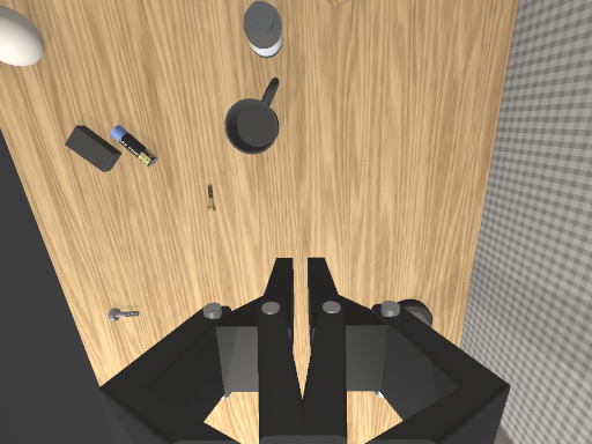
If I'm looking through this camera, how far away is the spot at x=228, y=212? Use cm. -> It's 49.8 cm away.
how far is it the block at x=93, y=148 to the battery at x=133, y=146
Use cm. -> roughly 6.0 cm
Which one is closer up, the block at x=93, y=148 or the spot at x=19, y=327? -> The block at x=93, y=148 is the nearer one.
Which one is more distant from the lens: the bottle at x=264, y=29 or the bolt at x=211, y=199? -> The bolt sits farther back.
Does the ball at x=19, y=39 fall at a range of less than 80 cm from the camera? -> yep
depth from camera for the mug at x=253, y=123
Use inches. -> The depth is 17.6 in.
